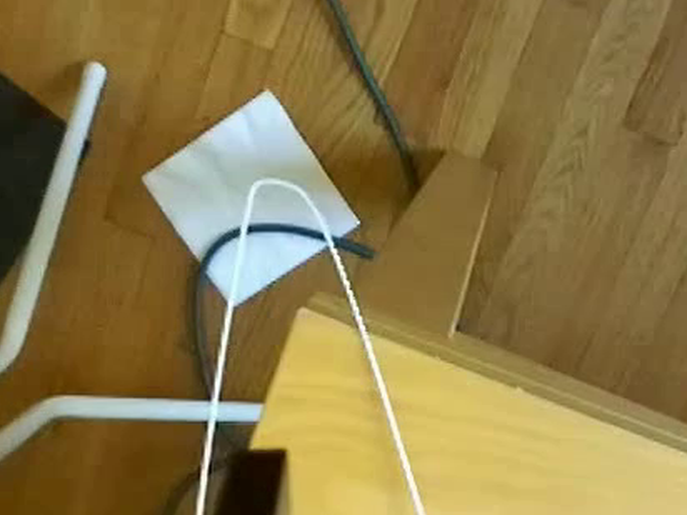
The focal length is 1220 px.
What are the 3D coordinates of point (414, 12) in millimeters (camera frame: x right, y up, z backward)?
(72, 244, -1240)

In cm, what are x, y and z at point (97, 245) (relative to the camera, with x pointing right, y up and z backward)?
(-25.6, 1.1, -128.9)

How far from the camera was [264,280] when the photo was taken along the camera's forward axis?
4.137ft

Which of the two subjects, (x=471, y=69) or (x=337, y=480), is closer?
(x=337, y=480)

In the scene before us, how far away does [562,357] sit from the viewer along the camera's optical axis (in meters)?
1.30

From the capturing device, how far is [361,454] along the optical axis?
50.0 centimetres

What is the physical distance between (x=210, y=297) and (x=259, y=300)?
54 millimetres

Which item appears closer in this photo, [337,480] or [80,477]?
[337,480]

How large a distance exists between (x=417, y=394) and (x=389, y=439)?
0.02 m

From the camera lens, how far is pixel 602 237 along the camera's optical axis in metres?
1.27

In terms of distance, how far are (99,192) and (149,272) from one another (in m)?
0.10

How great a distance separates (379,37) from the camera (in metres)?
1.25

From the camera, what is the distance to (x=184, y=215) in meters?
1.26

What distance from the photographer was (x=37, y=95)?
4.219 ft

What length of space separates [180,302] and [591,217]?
436 mm

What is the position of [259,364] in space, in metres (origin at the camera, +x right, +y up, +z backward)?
(-0.088, -0.113, -1.286)

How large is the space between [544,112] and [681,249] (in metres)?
0.20

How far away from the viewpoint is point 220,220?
4.121 ft

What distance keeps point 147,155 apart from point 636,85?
1.642 feet

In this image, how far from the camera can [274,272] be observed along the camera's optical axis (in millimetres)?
1258
